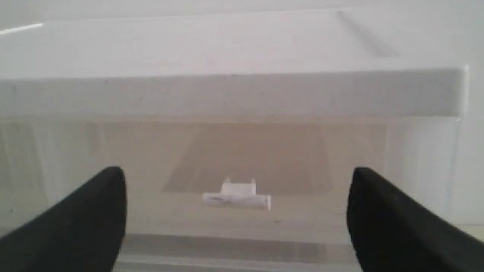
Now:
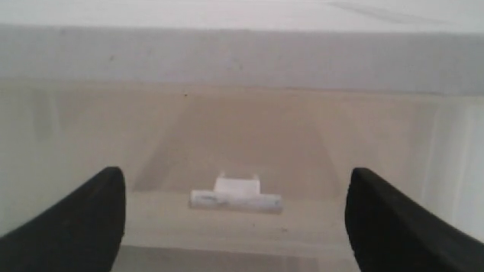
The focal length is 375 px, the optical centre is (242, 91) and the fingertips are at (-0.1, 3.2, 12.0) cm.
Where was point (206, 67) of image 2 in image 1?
[209, 102]
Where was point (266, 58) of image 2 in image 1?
[253, 94]
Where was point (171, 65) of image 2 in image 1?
[183, 101]
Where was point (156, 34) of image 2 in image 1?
[172, 79]
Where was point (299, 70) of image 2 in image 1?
[279, 102]
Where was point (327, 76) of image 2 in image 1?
[302, 105]
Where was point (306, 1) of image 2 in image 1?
[314, 12]
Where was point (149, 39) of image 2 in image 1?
[166, 83]
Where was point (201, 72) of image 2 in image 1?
[205, 105]
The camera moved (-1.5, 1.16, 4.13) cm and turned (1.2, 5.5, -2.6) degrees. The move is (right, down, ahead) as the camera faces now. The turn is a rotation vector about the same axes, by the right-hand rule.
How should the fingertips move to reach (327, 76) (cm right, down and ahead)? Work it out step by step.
In image 1: (302, 105)
Lens distortion: small
With the camera's turn undone = (302, 105) rotated by (-1.2, -5.5, 2.6) degrees = (265, 115)
Disparity in x = 265 - 327 = -62 px
Pixels from centre = 265 - 242 = 23 px
Depth = (focal length · move right - pixels from centre · move ahead) / disparity = (375 · (-1.5) - 23 · 4.13) / (-62) = (-562.5 - 94.99) / (-62) = -657.49 / (-62) = 10.6 cm
Right of the camera = (x - centre x) · depth / focal length = (327 - 242) · 10.6 / 375 = 2.4 cm
Down from the camera = (y - centre y) · depth / focal length = (76 - 91) · 10.6 / 375 = -0.4 cm
Offset = (right, down, depth) - fingertips = (2.4, -0.4, 10.6) - (-0.1, 3.2, 12.0) = (2.5, -3.6, -1.4) cm
Between the fingers? no
